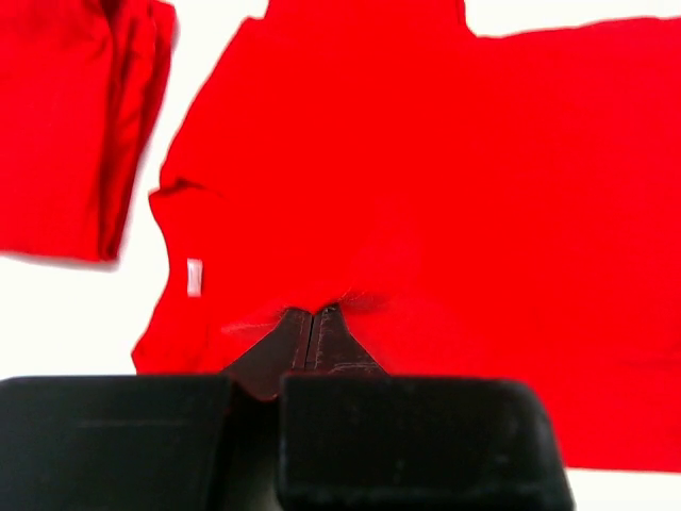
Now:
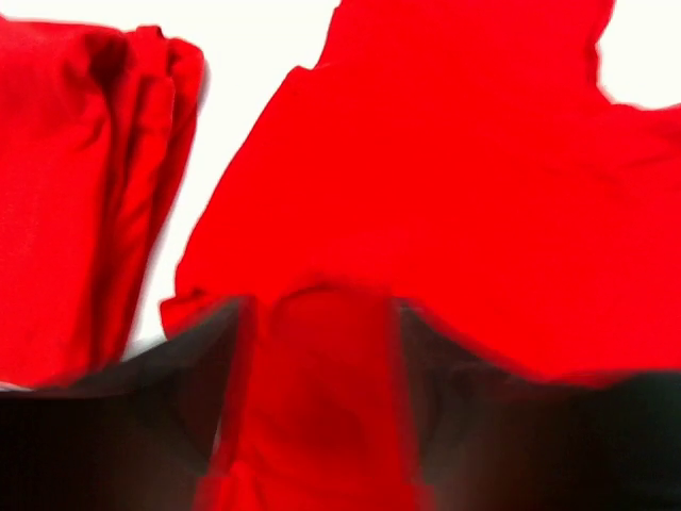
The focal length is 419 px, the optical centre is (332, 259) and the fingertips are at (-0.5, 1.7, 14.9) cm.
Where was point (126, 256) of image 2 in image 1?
[122, 153]
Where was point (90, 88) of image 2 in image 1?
[98, 13]
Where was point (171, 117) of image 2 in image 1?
[154, 49]
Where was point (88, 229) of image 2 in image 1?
[97, 122]
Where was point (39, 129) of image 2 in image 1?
[59, 44]
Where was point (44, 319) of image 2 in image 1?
[62, 197]
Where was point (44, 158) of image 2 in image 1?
[61, 68]
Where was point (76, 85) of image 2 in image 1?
[88, 9]
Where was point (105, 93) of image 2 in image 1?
[108, 20]
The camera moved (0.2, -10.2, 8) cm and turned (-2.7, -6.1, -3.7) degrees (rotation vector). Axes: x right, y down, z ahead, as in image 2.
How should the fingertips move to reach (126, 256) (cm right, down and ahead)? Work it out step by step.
In image 1: (122, 153)
Lens distortion: small
Corrected for the turn = (122, 153) rotated by (2.7, 6.1, 3.7) degrees = (180, 125)
Parallax in y = 125 - 256 = -131 px
Pixels from centre = 125 - 259 = -134 px
Depth = (focal length · move down - pixels from centre · move ahead) / parallax = (419 · (-10.2) - (-134) · 8) / (-131) = (-4273.8 - (-1072)) / (-131) = -3201.8 / (-131) = 24.4 cm
Right of the camera = (x - centre x) · depth / focal length = (126 - 332) · 24.4 / 419 = -12.0 cm
Down from the camera = (y - centre y) · depth / focal length = (256 - 259) · 24.4 / 419 = -0.2 cm
From the fingertips = (right, down, depth) - fingertips = (-12.0, -0.2, 24.4) - (-0.5, 1.7, 14.9) = (-11.5, -1.9, 9.5) cm
Is that point where the fingertips would close? no
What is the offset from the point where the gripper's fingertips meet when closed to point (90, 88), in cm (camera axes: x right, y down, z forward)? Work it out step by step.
In image 1: (98, 13)
Lens distortion: small
Corrected for the turn = (98, 13) rotated by (2.7, 6.1, 3.7) degrees = (164, -14)
Parallax in y = -14 - 88 = -102 px
Pixels from centre = -14 - 259 = -273 px
Depth = (focal length · move down - pixels from centre · move ahead) / parallax = (419 · (-10.2) - (-273) · 8) / (-102) = (-4273.8 - (-2184)) / (-102) = -2089.8 / (-102) = 20.5 cm
Right of the camera ≈ -12.0 cm
Down from the camera ≈ -8.5 cm
From the fingertips = (right, down, depth) - fingertips = (-12.0, -8.5, 20.5) - (-0.5, 1.7, 14.9) = (-11.5, -10.2, 5.6) cm
Is that point where the fingertips would close? no
